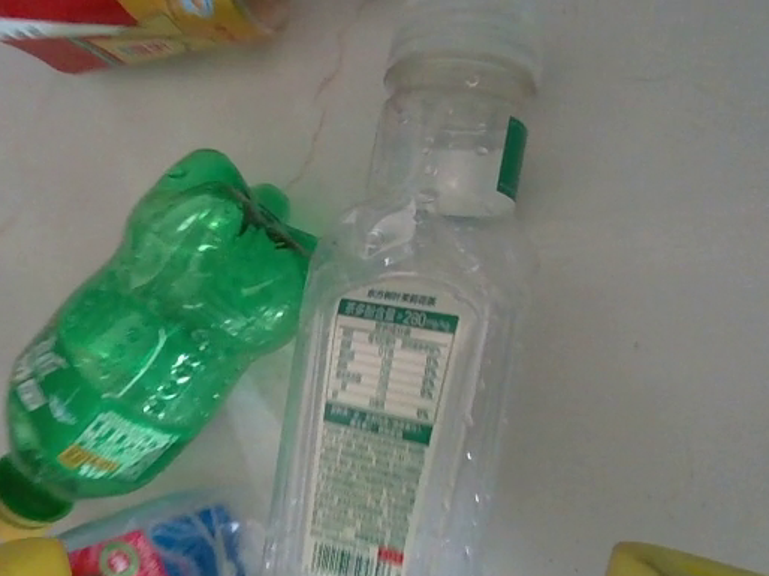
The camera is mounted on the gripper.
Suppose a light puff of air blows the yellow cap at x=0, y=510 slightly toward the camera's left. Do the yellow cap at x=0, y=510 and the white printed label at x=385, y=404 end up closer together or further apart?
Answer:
further apart
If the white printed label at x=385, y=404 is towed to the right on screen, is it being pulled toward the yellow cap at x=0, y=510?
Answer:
no
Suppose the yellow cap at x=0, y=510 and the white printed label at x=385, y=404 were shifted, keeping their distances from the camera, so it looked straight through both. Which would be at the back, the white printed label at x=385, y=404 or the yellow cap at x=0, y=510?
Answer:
the yellow cap
